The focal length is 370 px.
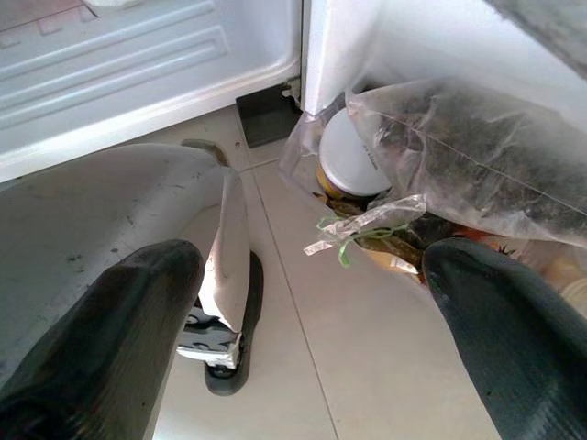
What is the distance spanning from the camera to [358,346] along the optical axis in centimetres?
50.5

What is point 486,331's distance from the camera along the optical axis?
2.97 inches

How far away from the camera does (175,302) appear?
86 mm

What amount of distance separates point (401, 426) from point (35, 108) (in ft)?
1.973

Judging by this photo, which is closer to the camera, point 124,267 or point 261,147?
point 124,267

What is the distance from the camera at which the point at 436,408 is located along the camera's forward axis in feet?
1.620

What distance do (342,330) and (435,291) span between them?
1.425 feet

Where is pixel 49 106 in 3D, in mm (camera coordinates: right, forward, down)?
(-274, 406, -124)

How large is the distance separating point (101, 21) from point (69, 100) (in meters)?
0.093

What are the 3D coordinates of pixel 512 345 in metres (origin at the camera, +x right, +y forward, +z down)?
(0.040, 0.068, 0.024)

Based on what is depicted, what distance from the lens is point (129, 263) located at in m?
0.078

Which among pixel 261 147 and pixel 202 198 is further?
pixel 261 147

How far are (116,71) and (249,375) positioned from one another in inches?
16.54

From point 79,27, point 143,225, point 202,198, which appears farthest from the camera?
point 79,27

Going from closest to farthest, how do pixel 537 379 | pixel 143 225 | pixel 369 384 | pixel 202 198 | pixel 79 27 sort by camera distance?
1. pixel 537 379
2. pixel 143 225
3. pixel 202 198
4. pixel 79 27
5. pixel 369 384

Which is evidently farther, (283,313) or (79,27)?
(283,313)

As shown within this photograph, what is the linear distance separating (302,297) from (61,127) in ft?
1.187

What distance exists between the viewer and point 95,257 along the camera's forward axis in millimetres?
112

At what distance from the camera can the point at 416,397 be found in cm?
49.6

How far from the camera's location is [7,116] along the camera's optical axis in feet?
1.337

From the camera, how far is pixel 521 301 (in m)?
0.067

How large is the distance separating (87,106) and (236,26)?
188 mm

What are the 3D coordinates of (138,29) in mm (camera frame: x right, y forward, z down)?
(-172, 401, -207)
